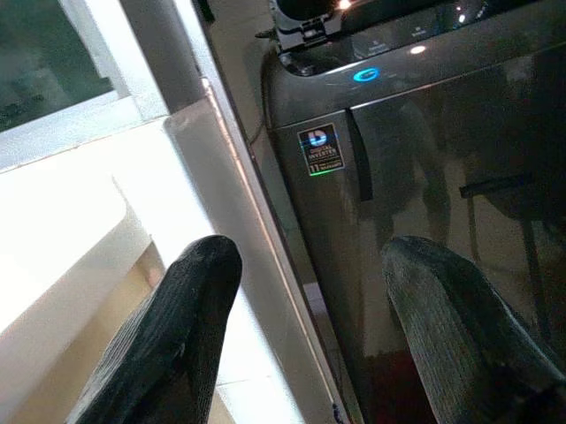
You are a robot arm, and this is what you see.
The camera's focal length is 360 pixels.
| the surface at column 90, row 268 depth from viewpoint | 20.9 centimetres. |
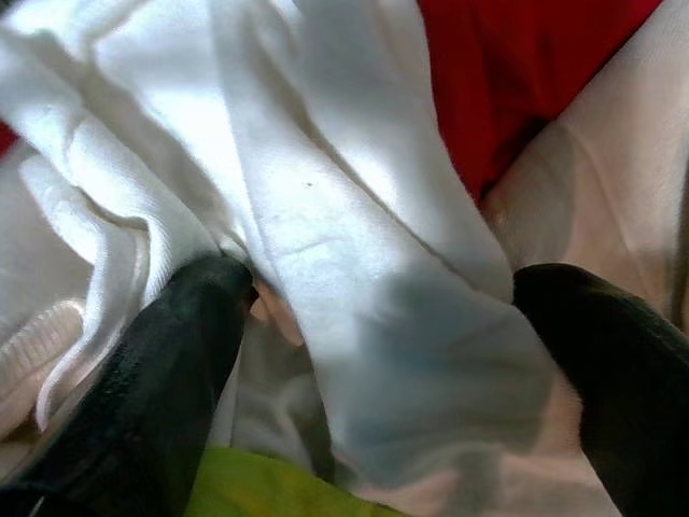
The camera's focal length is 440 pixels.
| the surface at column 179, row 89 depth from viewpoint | 8.4 centimetres. |
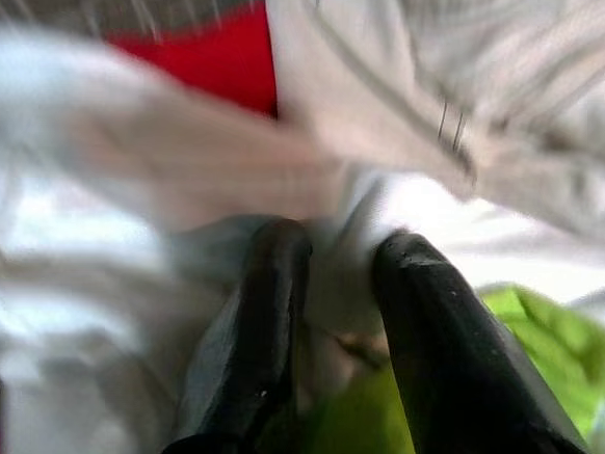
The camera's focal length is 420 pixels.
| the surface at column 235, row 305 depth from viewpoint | 6.8 centimetres. |
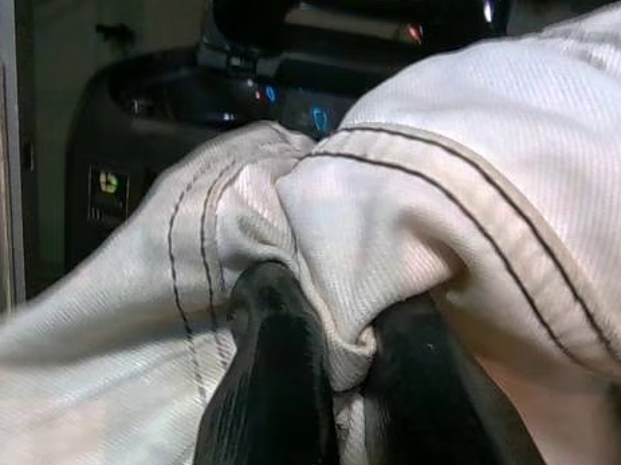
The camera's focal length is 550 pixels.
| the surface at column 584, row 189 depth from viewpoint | 7.9 centimetres. |
